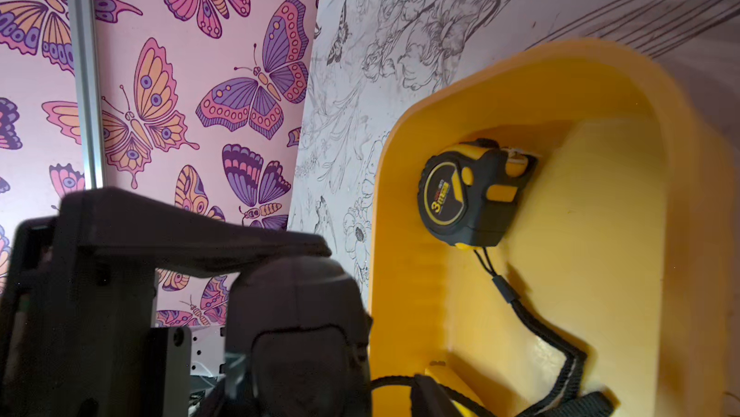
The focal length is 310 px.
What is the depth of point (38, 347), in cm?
7.3
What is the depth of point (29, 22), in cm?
51.9
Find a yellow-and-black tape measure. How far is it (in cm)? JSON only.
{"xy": [466, 194], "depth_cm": 18.8}
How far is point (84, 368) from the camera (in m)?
0.081
